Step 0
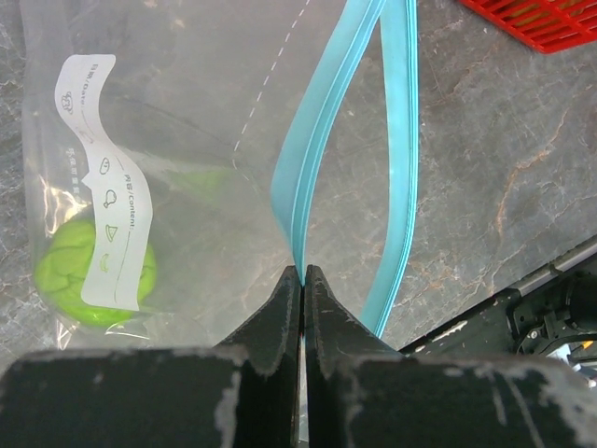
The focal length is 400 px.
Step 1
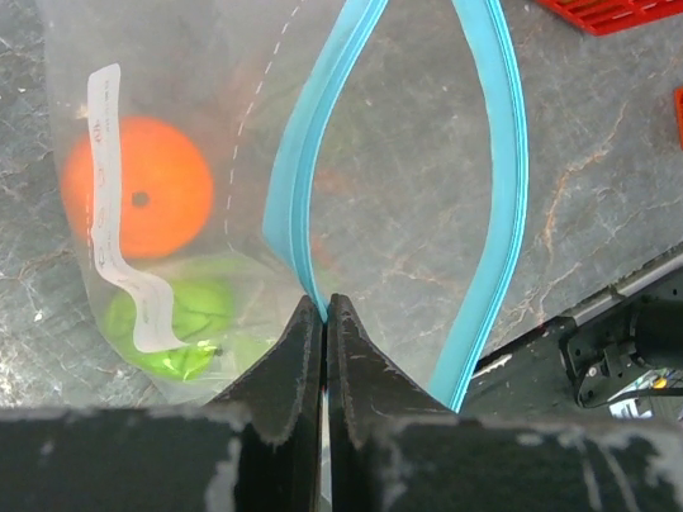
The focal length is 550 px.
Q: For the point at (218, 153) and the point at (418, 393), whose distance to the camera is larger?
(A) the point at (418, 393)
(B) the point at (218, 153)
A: (B)
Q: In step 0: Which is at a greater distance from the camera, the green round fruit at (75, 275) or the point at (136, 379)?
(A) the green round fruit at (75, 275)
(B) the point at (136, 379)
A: (A)
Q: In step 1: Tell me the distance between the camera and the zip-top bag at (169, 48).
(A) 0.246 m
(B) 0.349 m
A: (B)
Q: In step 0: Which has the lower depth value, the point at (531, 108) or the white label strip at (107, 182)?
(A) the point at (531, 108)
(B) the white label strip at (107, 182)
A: (B)
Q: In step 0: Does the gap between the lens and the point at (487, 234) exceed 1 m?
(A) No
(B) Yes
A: (A)
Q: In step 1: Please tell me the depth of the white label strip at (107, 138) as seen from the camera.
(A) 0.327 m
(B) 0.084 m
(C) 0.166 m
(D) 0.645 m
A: (A)
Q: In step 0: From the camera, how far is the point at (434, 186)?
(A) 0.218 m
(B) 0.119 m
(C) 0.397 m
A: (C)
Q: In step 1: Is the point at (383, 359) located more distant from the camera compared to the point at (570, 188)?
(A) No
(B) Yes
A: (A)
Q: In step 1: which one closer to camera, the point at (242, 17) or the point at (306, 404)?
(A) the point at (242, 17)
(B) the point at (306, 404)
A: (B)
